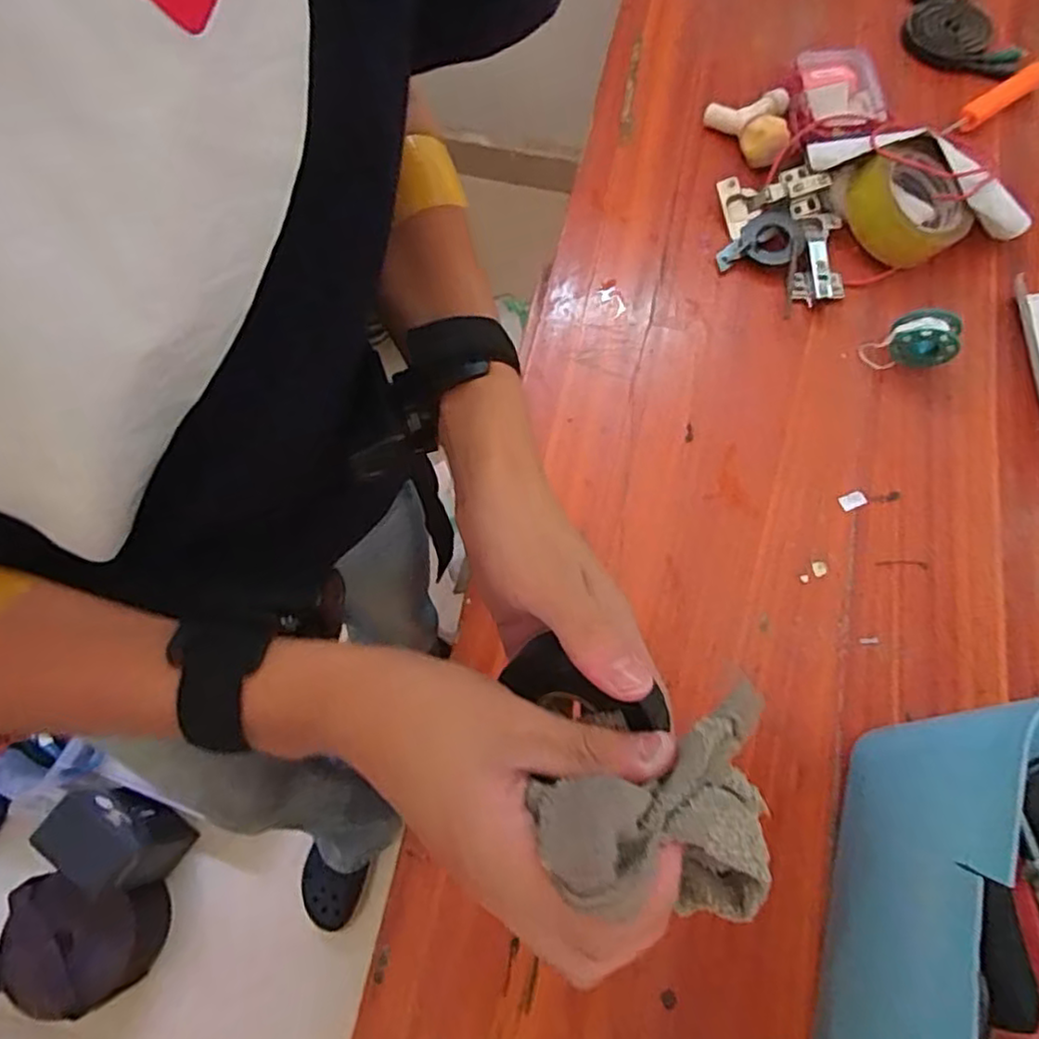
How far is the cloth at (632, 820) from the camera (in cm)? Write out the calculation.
Edge pixels: (526, 806), (766, 806)
Real size ≈ 8.3 cm
Size in pixels = 766 − 526 = 240 px
Focal length ≈ 670 px
Distance from the camera = focal length × real size / size in pixels = 670 × 8.3 / 240 = 23.2 cm
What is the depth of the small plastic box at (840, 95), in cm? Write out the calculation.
Edge pixels: (793, 99), (885, 99)
Real size ≈ 9.7 cm
Size in pixels = 885 − 793 = 92 px
Distance from the camera = focal length × real size / size in pixels = 670 × 9.7 / 92 = 70.6 cm
